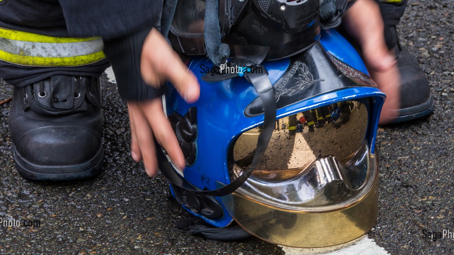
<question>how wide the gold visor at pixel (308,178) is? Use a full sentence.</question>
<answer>The estimated width of the gold visor at pixel (308,178) is 17.0 centimeters.</answer>
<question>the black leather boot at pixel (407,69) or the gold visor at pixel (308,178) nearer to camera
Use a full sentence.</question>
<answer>The nearer to the camera, of the black leather boot at pixel (407,69) and the gold visor at pixel (308,178), is the gold visor.</answer>
